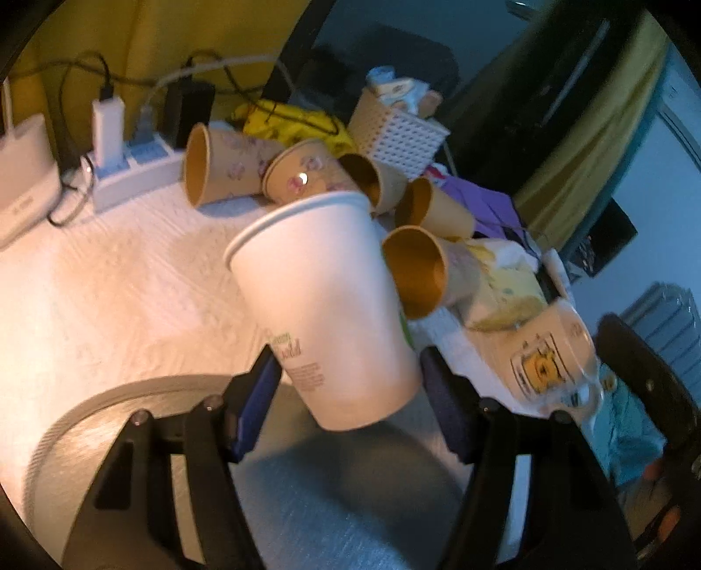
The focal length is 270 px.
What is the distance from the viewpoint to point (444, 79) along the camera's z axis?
0.517 metres

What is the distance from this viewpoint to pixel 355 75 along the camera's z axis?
14.89 inches

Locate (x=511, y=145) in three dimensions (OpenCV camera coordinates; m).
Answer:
(0.551, -0.466, 0.694)

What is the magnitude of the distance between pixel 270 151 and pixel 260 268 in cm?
16.5

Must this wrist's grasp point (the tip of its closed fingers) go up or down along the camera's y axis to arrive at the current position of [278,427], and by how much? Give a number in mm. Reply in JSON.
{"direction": "down", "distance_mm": 45}

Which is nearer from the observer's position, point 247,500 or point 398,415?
point 247,500

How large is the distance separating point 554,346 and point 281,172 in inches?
11.09

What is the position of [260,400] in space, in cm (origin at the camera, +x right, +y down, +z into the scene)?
(-3.1, 4.2, 8.5)

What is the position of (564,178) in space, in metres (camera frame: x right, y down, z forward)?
(0.741, -0.362, 0.647)

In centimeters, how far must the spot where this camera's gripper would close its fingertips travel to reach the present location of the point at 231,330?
7.8

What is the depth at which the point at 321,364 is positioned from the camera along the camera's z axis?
9.1 centimetres

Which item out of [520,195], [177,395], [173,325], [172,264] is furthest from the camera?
[520,195]

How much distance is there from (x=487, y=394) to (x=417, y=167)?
0.283 metres

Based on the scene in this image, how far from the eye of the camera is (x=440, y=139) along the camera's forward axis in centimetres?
29.4

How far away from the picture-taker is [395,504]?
4.79 inches

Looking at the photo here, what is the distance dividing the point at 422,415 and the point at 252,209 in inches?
8.76

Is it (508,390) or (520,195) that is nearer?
(508,390)

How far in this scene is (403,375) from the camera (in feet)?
0.318

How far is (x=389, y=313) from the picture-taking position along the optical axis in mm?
100

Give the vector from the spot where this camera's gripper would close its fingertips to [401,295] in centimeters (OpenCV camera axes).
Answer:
(4.3, -2.5, 8.6)

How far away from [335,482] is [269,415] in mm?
54

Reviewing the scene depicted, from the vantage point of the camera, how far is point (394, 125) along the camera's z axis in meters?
0.263

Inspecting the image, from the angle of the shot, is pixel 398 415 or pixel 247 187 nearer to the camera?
pixel 398 415

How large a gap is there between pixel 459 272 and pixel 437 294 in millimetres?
24

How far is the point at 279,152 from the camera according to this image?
0.214 metres

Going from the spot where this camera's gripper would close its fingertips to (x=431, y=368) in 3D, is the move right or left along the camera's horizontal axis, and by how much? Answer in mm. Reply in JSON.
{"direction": "right", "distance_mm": 33}

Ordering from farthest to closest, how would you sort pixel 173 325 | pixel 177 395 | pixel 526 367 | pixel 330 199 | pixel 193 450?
1. pixel 526 367
2. pixel 173 325
3. pixel 177 395
4. pixel 330 199
5. pixel 193 450
